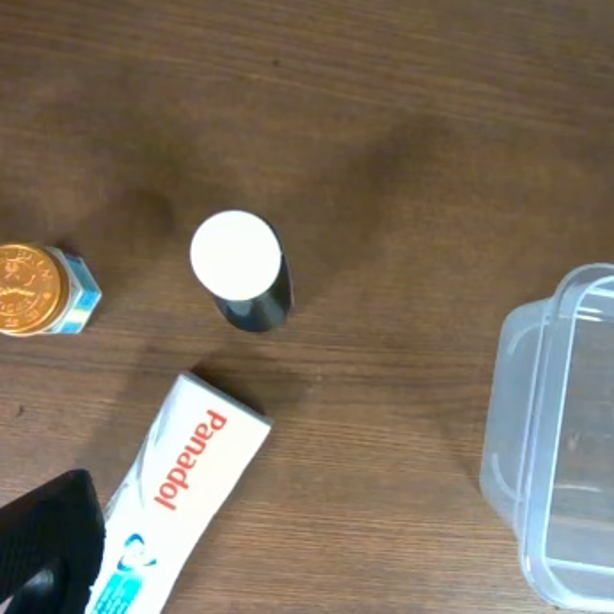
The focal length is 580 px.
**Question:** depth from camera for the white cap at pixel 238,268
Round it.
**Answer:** ~20 cm.

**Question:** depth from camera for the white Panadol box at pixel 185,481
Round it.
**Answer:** ~26 cm.

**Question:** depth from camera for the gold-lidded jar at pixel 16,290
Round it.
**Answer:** ~24 cm.

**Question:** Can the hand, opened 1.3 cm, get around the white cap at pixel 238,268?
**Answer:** No.

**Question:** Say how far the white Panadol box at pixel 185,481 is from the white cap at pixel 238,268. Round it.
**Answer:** ~12 cm.

